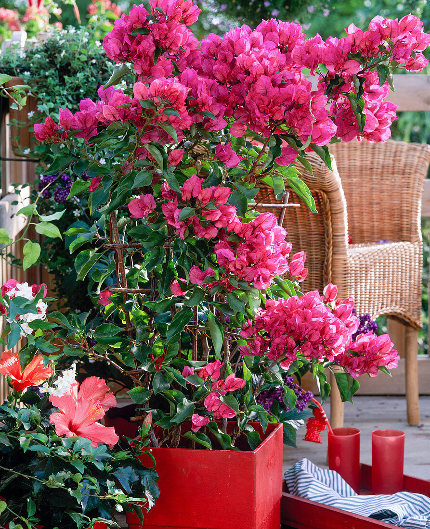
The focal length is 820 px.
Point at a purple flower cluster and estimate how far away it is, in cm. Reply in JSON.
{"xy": [280, 396], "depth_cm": 184.2}
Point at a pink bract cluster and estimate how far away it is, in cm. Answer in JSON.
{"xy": [317, 334], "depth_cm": 129.2}
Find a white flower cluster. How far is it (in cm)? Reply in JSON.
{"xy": [28, 315], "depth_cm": 132.8}
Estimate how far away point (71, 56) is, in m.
2.081
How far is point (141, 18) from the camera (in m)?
1.211
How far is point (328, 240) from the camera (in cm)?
200.0
